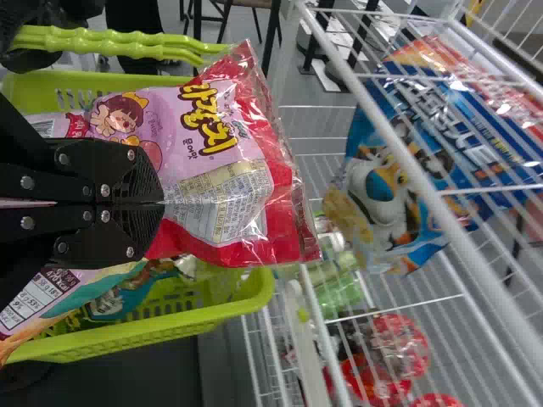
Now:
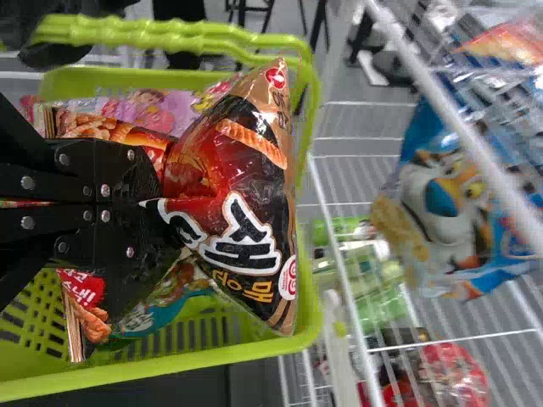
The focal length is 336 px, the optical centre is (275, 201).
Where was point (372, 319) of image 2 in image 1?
[331, 304]
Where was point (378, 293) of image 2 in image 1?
[336, 280]
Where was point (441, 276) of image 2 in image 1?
[383, 253]
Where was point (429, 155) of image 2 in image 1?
[369, 149]
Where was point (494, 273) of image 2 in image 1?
[425, 246]
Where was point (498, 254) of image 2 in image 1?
[425, 229]
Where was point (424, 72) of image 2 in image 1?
[352, 78]
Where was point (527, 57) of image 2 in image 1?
[439, 65]
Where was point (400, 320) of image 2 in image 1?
[356, 303]
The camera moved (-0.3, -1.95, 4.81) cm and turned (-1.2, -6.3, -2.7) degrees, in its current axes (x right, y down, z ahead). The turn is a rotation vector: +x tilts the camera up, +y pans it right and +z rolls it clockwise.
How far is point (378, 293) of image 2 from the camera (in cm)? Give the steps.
In image 1: (336, 280)
Lens distortion: small
Corrected for the turn = (336, 280) rotated by (1.2, 6.3, 2.7) degrees = (371, 278)
Parallax in y = 278 - 293 = -15 px
Pixels from centre = 278 - 201 = 77 px
Depth = (focal length * move down - pixels from centre * move ahead) / parallax = (336 * (-1.95) - 77 * 4.81) / (-15) = (-655.2 - 370.37) / (-15) = -1025.57 / (-15) = 68.4 cm
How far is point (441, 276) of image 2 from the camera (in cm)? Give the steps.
In image 1: (383, 253)
Lens distortion: small
Corrected for the turn = (383, 253) rotated by (1.2, 6.3, 2.7) degrees = (422, 254)
Parallax in y = 254 - 276 = -22 px
Pixels from centre = 254 - 201 = 53 px
Depth = (focal length * move down - pixels from centre * move ahead) / parallax = (336 * (-1.95) - 53 * 4.81) / (-22) = (-655.2 - 254.93) / (-22) = -910.13 / (-22) = 41.4 cm
